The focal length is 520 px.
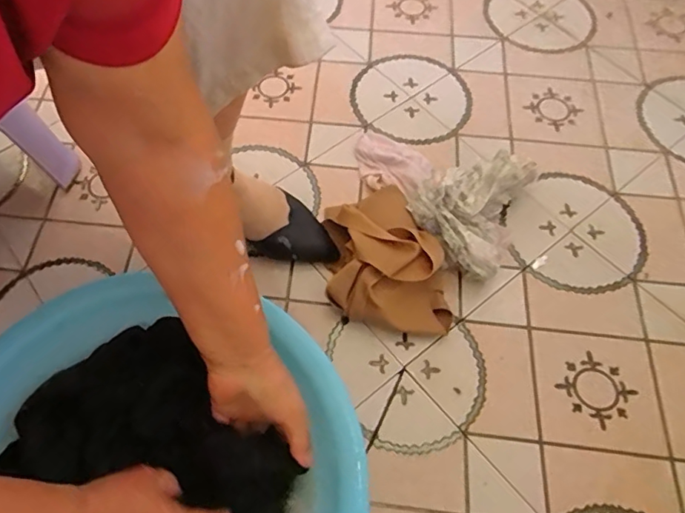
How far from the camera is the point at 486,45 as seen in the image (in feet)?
2.86

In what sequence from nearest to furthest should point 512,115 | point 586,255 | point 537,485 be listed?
1. point 537,485
2. point 586,255
3. point 512,115

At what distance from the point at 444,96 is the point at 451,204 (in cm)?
26.2

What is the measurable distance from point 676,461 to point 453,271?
11.56 inches

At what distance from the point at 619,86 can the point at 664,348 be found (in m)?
0.42

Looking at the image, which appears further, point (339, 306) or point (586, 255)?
point (586, 255)

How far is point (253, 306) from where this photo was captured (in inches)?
16.50

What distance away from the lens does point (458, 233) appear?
2.044 feet

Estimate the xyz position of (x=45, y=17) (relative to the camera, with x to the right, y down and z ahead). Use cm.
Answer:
(-13.2, -10.7, 21.8)

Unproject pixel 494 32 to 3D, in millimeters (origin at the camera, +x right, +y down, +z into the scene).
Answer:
(241, -365, 887)

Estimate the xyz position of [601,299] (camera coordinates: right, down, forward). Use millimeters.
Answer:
(306, 52, 665)

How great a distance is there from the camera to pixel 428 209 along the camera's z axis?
633 millimetres

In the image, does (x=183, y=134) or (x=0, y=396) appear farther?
(x=0, y=396)

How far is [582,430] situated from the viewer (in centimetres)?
58.7

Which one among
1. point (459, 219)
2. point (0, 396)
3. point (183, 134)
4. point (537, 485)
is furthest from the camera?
point (459, 219)

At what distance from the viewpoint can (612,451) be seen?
575 mm

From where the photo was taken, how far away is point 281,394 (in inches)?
17.38

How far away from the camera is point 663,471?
572mm

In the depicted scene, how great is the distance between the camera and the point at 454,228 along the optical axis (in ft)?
2.05

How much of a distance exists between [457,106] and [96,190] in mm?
543

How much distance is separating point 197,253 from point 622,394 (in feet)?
1.62

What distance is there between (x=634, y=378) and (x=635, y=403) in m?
0.03

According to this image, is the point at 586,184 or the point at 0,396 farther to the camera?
the point at 586,184
